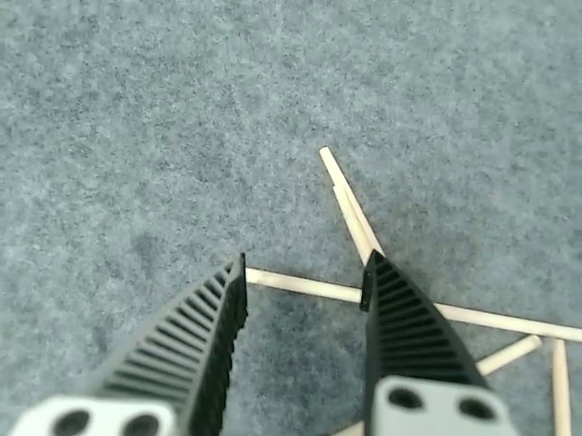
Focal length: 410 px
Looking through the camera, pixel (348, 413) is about 15.8 cm away.
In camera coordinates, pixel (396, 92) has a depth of 20.1 cm.
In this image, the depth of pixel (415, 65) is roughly 20.7 cm.
